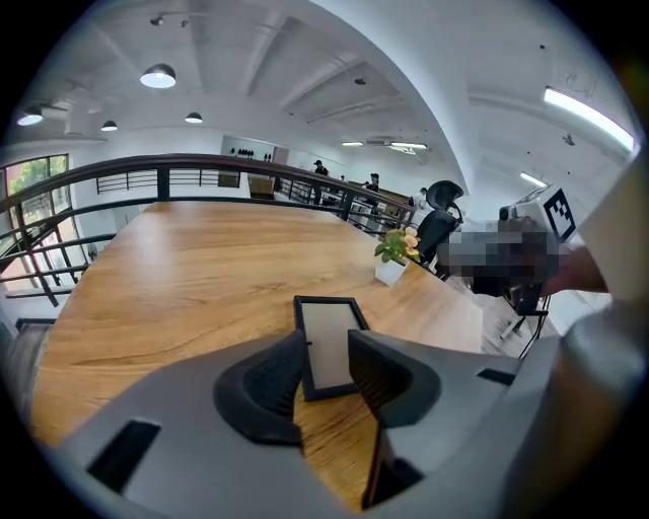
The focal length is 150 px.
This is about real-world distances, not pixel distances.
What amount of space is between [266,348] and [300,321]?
0.14 meters

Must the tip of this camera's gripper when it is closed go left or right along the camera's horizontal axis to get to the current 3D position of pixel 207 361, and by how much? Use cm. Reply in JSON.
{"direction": "left", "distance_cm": 6.0}

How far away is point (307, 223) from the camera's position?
25.96 inches

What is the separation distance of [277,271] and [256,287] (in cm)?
6.6

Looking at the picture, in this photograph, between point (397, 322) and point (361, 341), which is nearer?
point (361, 341)

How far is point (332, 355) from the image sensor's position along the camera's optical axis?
172 mm

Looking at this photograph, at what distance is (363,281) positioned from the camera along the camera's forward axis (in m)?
0.36

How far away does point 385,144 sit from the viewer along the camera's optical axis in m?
4.17

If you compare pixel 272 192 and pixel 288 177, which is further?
pixel 272 192

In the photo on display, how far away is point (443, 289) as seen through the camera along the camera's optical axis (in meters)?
0.45

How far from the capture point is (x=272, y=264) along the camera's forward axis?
324 mm

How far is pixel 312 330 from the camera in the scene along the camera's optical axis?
0.20 meters

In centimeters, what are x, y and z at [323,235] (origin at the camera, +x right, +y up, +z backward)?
(-0.4, 8.5, -57.2)

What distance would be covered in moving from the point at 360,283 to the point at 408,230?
0.18 m

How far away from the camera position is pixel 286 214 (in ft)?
2.32

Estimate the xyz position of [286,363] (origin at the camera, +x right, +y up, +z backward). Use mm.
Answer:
(-21, -57, -72)

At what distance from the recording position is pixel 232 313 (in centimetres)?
19.1

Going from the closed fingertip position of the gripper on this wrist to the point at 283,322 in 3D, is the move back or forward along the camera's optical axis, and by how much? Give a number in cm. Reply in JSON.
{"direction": "forward", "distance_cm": 9.5}

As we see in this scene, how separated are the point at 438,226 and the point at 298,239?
2.191 feet

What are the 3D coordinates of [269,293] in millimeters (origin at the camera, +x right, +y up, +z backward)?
(-95, -60, -247)

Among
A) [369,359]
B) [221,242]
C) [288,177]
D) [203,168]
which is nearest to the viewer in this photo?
[369,359]

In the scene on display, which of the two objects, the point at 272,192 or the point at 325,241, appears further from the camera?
the point at 272,192

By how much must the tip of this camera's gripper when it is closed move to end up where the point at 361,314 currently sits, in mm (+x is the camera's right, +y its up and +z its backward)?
(53, -42, -134)

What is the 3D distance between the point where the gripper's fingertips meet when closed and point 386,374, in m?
0.06

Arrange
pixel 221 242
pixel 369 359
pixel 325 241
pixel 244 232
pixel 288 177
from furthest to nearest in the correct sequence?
pixel 288 177 → pixel 325 241 → pixel 244 232 → pixel 221 242 → pixel 369 359

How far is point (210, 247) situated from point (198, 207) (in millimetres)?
378

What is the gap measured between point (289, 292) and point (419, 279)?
0.43 m
